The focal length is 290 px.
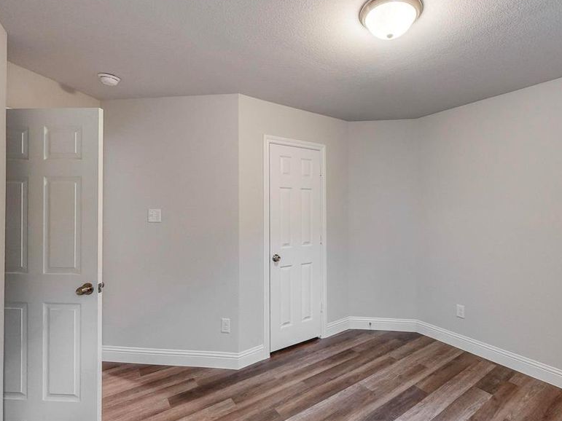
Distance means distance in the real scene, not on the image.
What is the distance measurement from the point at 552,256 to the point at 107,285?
3757 millimetres

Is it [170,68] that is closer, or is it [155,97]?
[170,68]

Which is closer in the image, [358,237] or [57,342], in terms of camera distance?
[57,342]

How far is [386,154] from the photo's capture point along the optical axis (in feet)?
11.1

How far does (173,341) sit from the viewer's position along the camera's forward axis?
2524 mm

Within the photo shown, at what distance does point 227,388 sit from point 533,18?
3.01 meters

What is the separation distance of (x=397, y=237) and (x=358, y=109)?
1.50 meters

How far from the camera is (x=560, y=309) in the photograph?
7.81 ft

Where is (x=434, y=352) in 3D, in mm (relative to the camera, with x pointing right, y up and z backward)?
(1467, -1362, -2879)

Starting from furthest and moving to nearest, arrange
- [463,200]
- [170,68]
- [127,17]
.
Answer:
[463,200] → [170,68] → [127,17]

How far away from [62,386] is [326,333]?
2.38 m

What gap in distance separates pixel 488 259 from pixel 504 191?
0.64 metres

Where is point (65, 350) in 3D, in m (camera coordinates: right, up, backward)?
(-1.27, -0.82, -1.61)

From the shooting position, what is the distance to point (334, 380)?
2.37 meters

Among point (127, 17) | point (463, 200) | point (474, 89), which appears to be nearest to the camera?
point (127, 17)

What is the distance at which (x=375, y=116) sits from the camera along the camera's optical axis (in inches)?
128

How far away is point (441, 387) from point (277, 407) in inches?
50.8

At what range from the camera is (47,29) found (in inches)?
59.0

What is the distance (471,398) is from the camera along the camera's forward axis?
221cm

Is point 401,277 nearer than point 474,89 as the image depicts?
No

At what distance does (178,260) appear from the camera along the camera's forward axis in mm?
2519

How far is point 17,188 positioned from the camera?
158cm

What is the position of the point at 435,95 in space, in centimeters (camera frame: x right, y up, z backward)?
(138, 103, -266)
